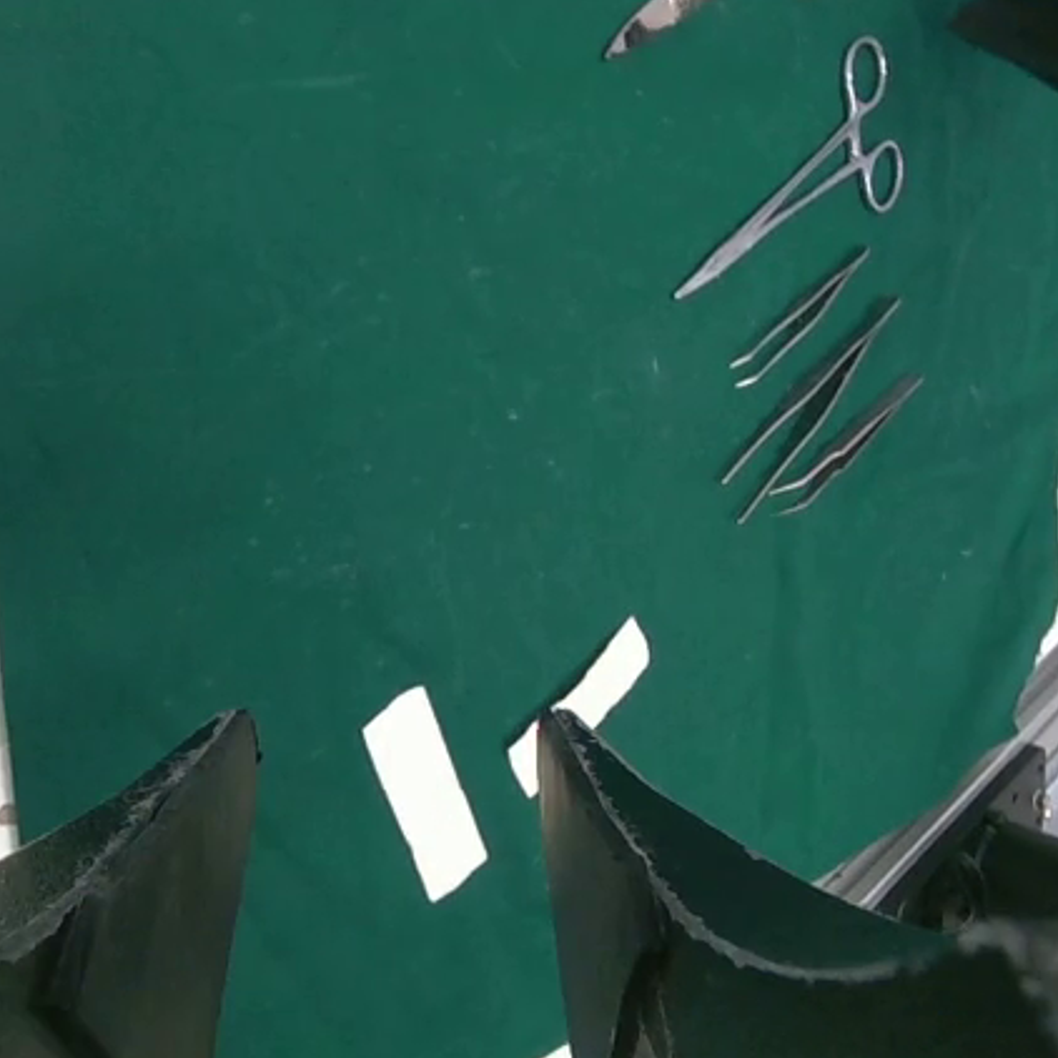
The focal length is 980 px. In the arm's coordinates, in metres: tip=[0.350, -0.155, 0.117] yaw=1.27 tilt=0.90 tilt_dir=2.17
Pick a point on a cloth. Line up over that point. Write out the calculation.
Cloth: pixel (362, 417)
Where the gripper would land: (136, 599)
Error right in the picture ≈ 0.064 m
Error up in the picture ≈ 0.041 m
Picture right, in the arm's axes = (cos(yaw), sin(yaw)) = (cos(1.27), sin(1.27)) = (0.296, 0.955)
Picture up, in the arm's axes = (-sin(yaw), cos(yaw)) = (-0.955, 0.296)
Move = error right * picture right + error up * picture up = 0.064 * (0.296, 0.955) + 0.041 * (-0.955, 0.296) = (-0.020, 0.073) m
New position = tip + move = (0.350, -0.155) + (-0.020, 0.073) = (0.330, -0.082) m
Length of the move = sqrt((-0.020)^2 + 0.073^2) = 0.076 m
Already lined up (within 0.02 m)? 0.076 >= 0.02, so no
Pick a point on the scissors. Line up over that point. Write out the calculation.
Scissors: pixel (863, 161)
Where the gripper would land: (136, 599)
Error right in the picture ≈ 0.311 m
Error up in the picture ≈ 0.142 m
Picture right, in the arm's axes = (cos(yaw), sin(yaw)) = (cos(1.27), sin(1.27)) = (0.296, 0.955)
Picture up, in the arm's axes = (-sin(yaw), cos(yaw)) = (-0.955, 0.296)
Move = error right * picture right + error up * picture up = 0.311 * (0.296, 0.955) + 0.142 * (-0.955, 0.296) = (-0.044, 0.339) m
New position = tip + move = (0.350, -0.155) + (-0.044, 0.339) = (0.306, 0.184) m
Length of the move = sqrt((-0.044)^2 + 0.339^2) = 0.342 m
Already lined up (within 0.02 m)? 0.342 >= 0.02, so no
